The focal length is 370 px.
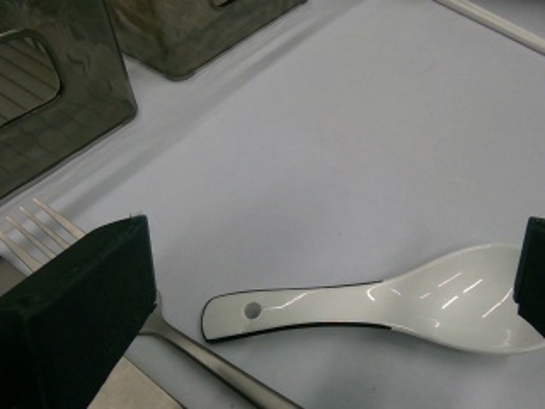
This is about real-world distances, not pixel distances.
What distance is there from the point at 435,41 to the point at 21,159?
271mm

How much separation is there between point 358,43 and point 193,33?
0.12 meters

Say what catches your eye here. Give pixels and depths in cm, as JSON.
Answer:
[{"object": "white ceramic spoon", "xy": [384, 299], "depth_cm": 13.5}, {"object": "fork", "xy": [195, 353], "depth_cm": 13.5}]

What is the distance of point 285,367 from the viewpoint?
13.4cm

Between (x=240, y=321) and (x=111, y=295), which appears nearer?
(x=111, y=295)

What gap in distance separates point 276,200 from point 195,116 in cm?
7.4

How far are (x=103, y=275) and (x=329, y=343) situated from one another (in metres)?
0.09

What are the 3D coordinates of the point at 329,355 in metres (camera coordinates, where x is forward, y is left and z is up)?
(0.136, -0.021, -0.056)

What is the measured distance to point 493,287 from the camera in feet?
0.46

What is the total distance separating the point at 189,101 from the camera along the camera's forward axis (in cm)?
22.1

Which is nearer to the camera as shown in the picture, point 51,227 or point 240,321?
point 240,321

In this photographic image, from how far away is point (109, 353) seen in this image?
7.4cm

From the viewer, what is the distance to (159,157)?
195mm

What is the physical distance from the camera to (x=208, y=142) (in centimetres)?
20.2

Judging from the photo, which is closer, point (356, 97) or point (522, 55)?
point (356, 97)

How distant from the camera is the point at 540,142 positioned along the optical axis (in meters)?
0.20

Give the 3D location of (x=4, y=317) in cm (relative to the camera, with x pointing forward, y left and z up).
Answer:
(5.6, 3.8, -1.6)

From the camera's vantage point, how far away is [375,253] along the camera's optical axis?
0.530 feet
